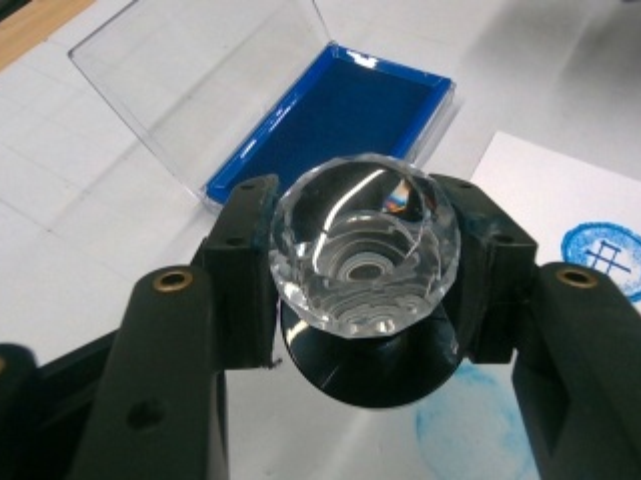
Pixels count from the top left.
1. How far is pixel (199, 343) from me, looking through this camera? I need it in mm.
64mm
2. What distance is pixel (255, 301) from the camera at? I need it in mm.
84mm
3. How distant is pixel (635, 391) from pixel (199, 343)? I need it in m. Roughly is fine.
0.06m
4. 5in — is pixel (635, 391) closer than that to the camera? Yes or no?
Yes
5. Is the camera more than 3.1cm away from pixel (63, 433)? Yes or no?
Yes
